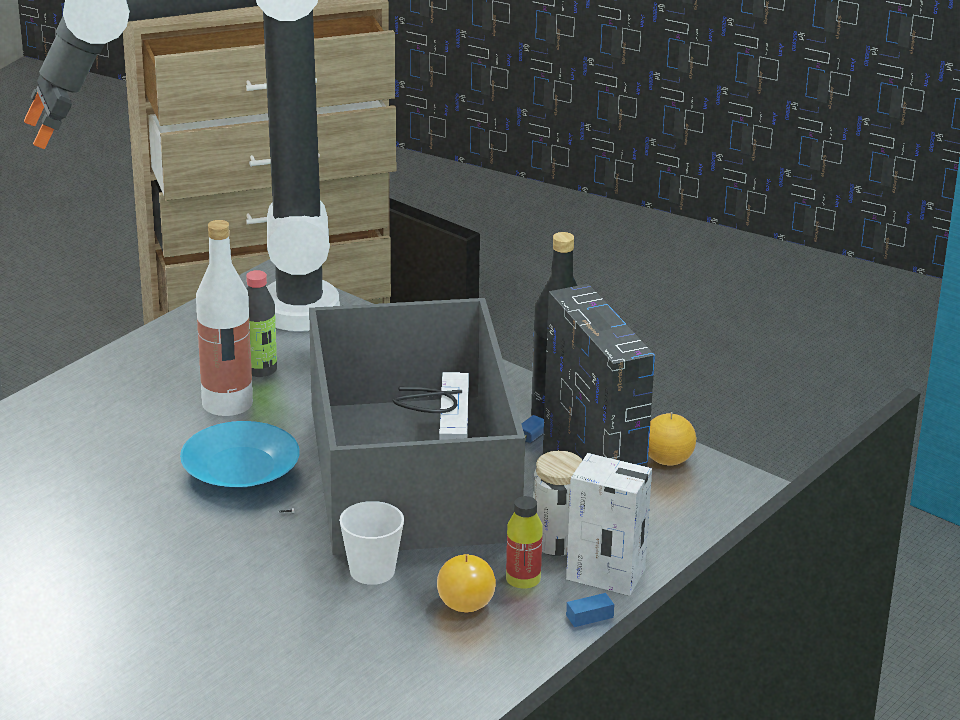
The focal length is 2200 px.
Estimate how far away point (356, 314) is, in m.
3.229
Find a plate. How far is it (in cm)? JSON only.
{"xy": [239, 454], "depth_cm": 318.7}
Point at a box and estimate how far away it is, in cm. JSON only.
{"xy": [608, 523], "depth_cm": 287.6}
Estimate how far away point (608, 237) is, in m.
5.642
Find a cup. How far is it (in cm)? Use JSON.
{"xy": [372, 540], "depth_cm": 288.1}
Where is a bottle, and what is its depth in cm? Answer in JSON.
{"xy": [261, 325], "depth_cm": 333.1}
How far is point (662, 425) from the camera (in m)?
3.155
